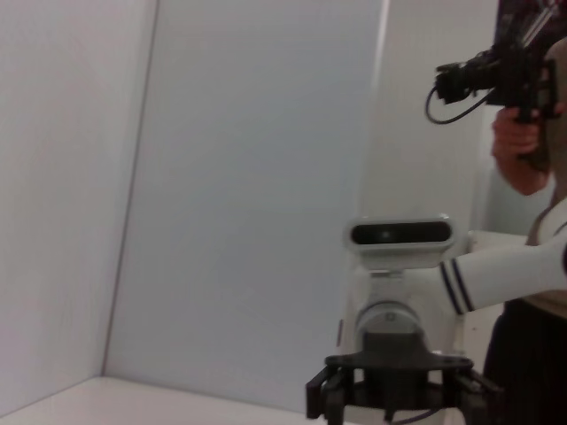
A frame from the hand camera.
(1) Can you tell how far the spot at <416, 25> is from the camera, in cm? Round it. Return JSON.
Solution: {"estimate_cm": 213}
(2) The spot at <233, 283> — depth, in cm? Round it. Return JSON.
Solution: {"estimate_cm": 89}
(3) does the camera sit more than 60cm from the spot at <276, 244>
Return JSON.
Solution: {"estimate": true}
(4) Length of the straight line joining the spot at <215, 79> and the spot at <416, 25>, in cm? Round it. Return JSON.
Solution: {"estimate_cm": 146}
